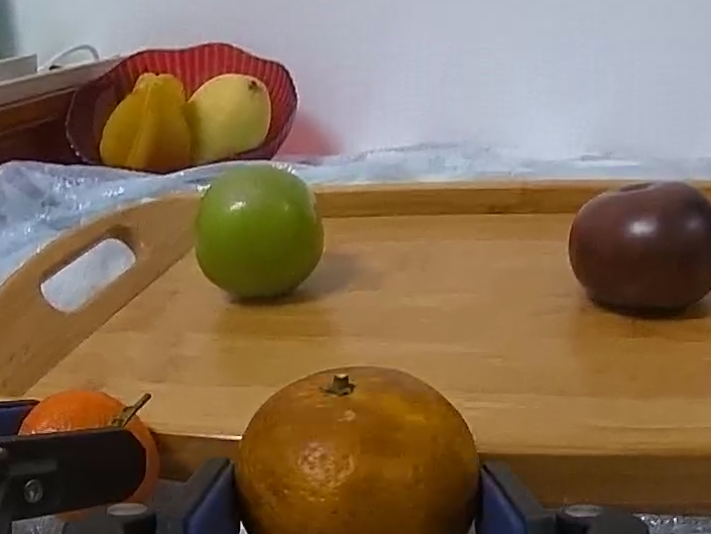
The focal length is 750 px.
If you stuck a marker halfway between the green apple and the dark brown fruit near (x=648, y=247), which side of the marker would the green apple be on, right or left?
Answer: Left.
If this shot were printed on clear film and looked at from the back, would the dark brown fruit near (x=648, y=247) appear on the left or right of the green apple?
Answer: Left.
